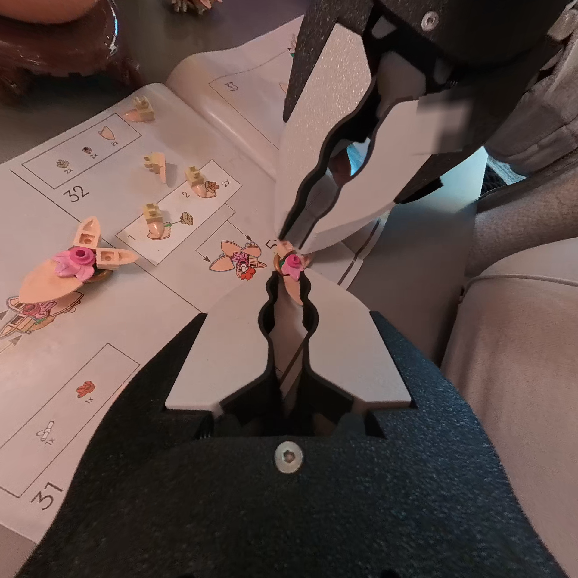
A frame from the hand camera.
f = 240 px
Checking: how far is the point at x=313, y=357 from my camera right now? (Unit: centimetres) Number only. 8
Checking: how far is the point at x=404, y=380 from my camera right now? (Unit: centimetres) Number only. 7
Checking: how far is the point at x=293, y=206 from my camera right now? (Unit: centimetres) Number only. 13
Checking: how far is the point at x=511, y=80 from my camera right now? (Unit: centimetres) Number only. 9
Checking: how far is the point at x=30, y=274 from my camera right now? (Unit: centimetres) Number only. 10
Checking: how far is the point at x=284, y=393 from my camera right now? (Unit: centimetres) Number only. 14
